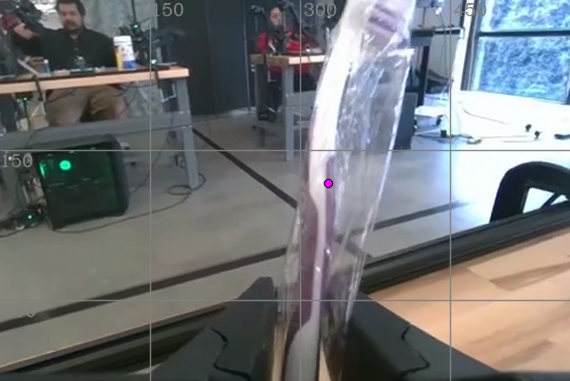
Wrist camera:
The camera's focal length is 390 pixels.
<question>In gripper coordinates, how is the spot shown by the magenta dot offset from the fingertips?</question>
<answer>right: 0.4 centimetres, up: 3.5 centimetres and back: 1.5 centimetres</answer>
